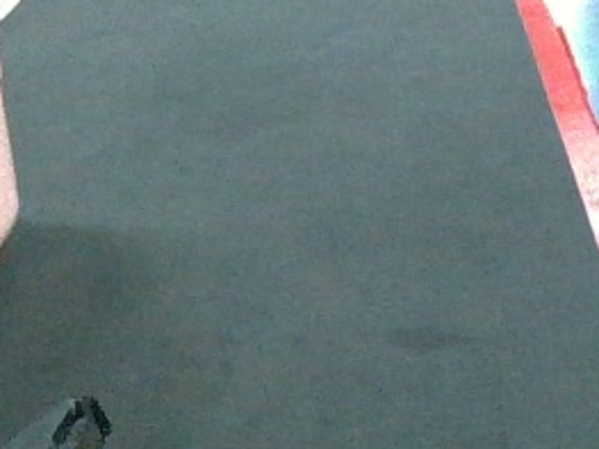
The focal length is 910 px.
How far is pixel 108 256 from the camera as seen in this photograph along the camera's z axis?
51.9 cm

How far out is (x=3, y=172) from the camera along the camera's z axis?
50.3cm

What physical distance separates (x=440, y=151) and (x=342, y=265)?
0.156 metres

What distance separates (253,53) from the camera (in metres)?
0.794

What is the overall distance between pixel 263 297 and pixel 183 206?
0.369ft

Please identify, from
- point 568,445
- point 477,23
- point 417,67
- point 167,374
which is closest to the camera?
point 568,445

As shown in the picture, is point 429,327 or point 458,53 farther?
point 458,53

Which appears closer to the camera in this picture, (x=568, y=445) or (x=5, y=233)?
(x=568, y=445)

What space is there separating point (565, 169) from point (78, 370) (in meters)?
0.335

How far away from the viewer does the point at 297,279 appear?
49.4cm

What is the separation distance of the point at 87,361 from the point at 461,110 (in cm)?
36.0

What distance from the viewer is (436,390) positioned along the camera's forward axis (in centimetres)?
41.2

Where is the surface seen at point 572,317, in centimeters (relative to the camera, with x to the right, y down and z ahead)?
(13.8, 4.8, 45.3)

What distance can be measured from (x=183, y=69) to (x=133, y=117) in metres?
0.098

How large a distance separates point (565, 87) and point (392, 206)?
9.38 inches

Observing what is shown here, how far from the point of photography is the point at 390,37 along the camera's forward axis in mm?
818

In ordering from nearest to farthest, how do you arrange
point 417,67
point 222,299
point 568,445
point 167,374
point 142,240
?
point 568,445 < point 167,374 < point 222,299 < point 142,240 < point 417,67

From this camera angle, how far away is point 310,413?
40.3 centimetres

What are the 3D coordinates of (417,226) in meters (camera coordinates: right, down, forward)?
(0.070, 0.002, 0.536)

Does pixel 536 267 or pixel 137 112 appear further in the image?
pixel 137 112

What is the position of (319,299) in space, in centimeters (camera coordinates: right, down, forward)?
(1.1, 3.9, 47.6)

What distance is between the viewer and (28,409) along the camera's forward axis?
41.5 centimetres

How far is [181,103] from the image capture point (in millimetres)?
706
